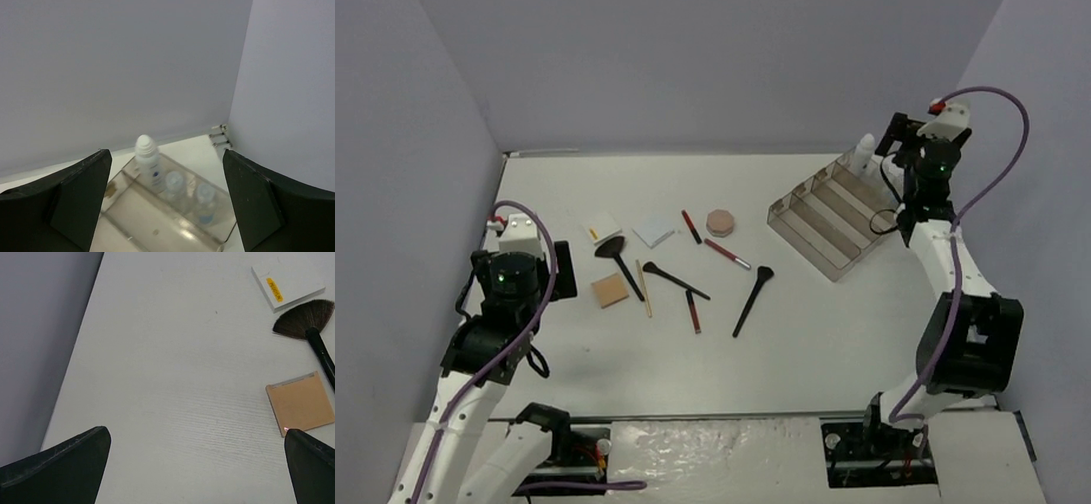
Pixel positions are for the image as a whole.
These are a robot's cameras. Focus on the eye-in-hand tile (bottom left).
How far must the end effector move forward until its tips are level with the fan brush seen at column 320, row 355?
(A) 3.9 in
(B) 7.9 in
B
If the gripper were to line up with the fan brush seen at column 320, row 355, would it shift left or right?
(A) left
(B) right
B
